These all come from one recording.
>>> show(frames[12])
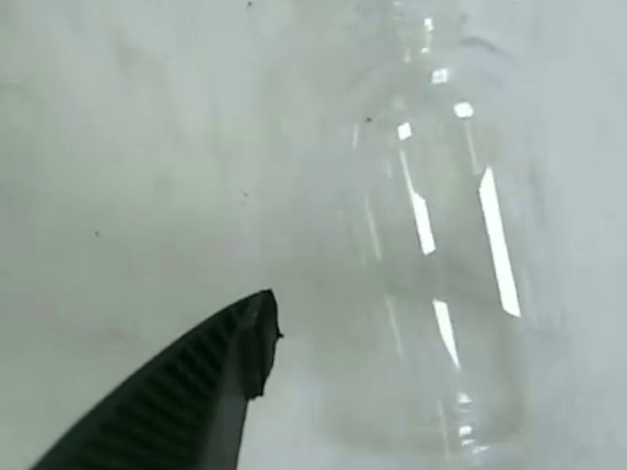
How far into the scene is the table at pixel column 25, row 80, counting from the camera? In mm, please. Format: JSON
{"answer_mm": 144}

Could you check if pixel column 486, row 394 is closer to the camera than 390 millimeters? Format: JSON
{"answer": true}

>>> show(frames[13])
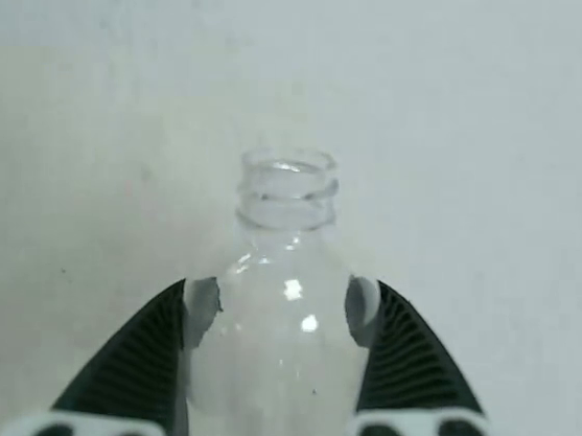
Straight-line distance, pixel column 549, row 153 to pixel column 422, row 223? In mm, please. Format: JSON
{"answer_mm": 58}

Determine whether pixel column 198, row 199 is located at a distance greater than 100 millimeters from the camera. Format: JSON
{"answer": true}

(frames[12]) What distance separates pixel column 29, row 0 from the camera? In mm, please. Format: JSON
{"answer_mm": 141}

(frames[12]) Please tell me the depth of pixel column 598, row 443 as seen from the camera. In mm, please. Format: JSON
{"answer_mm": 161}

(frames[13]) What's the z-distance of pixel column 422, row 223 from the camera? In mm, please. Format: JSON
{"answer_mm": 191}

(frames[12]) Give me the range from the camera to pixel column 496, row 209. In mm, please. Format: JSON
{"answer_mm": 149}

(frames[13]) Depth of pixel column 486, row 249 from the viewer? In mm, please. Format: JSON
{"answer_mm": 191}

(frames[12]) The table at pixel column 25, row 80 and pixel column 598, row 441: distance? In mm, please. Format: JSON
{"answer_mm": 158}

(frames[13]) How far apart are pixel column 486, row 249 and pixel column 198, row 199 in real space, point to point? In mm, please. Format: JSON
{"answer_mm": 118}

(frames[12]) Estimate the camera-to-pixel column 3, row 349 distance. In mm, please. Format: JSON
{"answer_mm": 157}

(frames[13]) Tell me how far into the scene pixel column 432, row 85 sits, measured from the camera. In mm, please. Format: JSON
{"answer_mm": 192}

